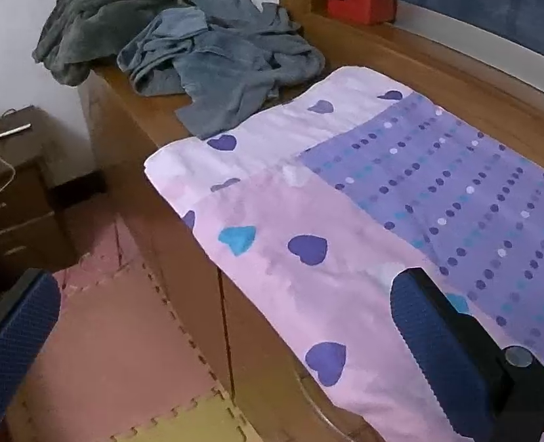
Q1. Can you estimate how far the spot at pixel column 467, row 294 is from the spot at pixel column 365, row 263 in inches?
A1. 4.6

Q2. Can you estimate how far the spot at pixel column 165, row 86 is from the spot at pixel column 400, row 368 in inches?
A2. 24.0

Q3. Can you estimate how far the spot at pixel column 19, row 117 is from the spot at pixel column 216, row 328 in inches?
A3. 42.1

Q4. The spot at pixel column 400, row 368 and the spot at pixel column 135, row 400: which of them is farther from the lens?
A4. spot at pixel column 135, row 400

Q5. Need the closer of the spot at pixel column 165, row 86 and the spot at pixel column 19, row 117 to the camera.
A5. spot at pixel column 165, row 86

